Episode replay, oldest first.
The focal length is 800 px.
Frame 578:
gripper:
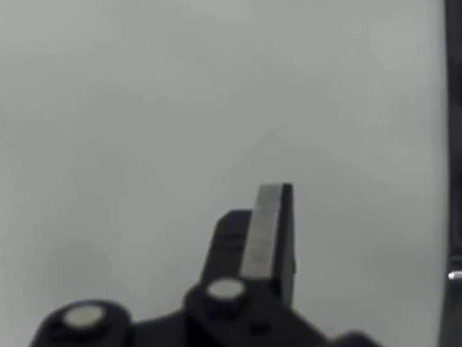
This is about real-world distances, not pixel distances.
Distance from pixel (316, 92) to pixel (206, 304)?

Approx. 3.4 in.

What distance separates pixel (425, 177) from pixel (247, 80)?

Approx. 1.9 in.

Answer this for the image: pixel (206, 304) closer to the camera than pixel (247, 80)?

Yes.

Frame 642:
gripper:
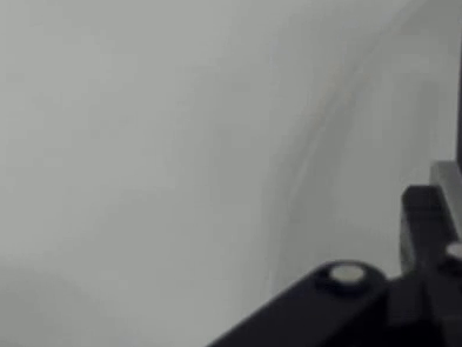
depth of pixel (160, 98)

Approx. 8.8 in.

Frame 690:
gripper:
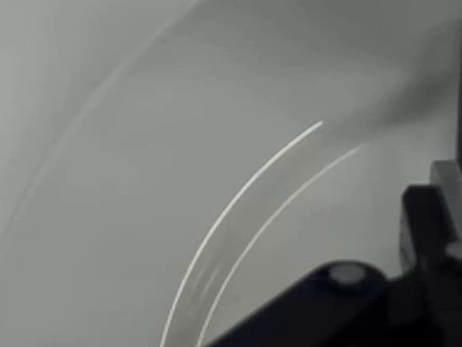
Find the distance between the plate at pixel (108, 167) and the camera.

Approx. 7.0 in.

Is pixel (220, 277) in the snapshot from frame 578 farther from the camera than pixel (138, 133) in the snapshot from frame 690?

No.

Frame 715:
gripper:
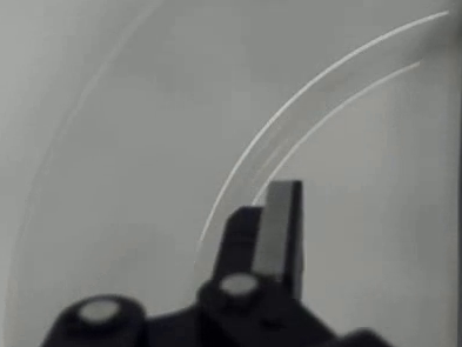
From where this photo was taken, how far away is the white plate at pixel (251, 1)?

Approx. 7.1 in.

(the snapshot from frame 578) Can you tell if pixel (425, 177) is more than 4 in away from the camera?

Yes.

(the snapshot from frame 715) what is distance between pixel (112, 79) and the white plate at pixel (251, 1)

Approx. 1.4 in.

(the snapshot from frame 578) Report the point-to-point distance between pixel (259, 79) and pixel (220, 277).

Approx. 3.1 in.

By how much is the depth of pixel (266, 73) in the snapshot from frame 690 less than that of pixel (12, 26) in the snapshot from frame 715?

1.4 in.

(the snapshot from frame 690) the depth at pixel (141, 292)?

Approx. 7.5 in.

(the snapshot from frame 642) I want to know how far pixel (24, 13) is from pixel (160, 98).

Approx. 1.7 in.

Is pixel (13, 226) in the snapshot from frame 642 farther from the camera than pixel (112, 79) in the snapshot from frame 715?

Yes.

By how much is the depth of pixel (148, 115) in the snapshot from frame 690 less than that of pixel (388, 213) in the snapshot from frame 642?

1.6 in.

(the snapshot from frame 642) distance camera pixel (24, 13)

Approx. 8.7 in.

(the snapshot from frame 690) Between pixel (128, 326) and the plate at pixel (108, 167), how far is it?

Approx. 1.5 in.

